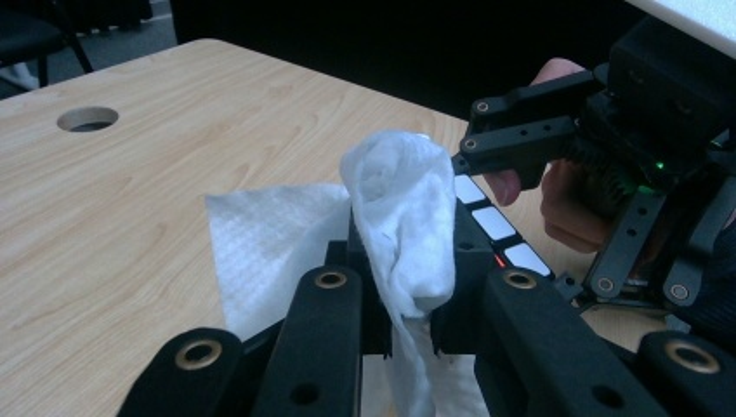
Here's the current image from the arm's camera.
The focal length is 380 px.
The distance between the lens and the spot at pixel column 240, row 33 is 102.4 cm.
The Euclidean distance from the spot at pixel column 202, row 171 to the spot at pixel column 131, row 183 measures 5.4 cm.
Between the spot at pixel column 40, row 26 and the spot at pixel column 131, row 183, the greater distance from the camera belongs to the spot at pixel column 40, row 26.
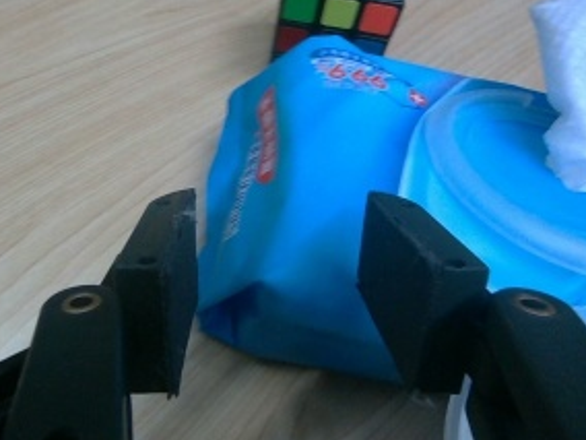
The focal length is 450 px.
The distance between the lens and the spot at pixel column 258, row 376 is 16.2 cm.
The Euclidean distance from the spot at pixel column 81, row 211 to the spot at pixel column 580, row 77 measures 19.7 cm.
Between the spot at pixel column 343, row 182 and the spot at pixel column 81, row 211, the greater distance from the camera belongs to the spot at pixel column 81, row 211.
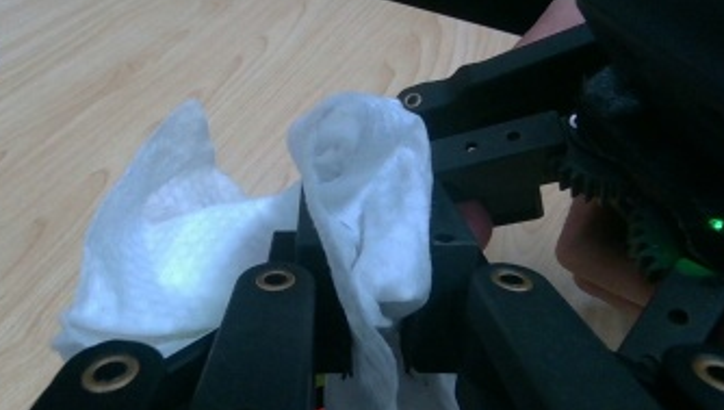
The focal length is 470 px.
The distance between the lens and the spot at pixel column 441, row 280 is 8.2 cm.
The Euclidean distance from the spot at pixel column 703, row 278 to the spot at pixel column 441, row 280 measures 6.5 cm.
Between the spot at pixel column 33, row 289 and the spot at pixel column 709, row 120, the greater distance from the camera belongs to the spot at pixel column 33, row 289.
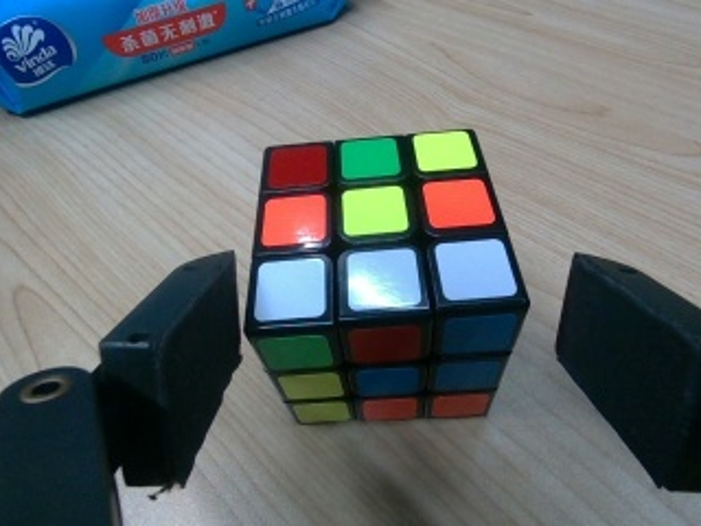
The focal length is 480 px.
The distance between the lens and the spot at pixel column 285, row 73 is 25.0 cm.
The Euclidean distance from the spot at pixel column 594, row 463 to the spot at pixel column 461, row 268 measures 8.0 cm.
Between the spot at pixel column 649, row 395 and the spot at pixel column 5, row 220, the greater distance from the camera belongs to the spot at pixel column 5, row 220.
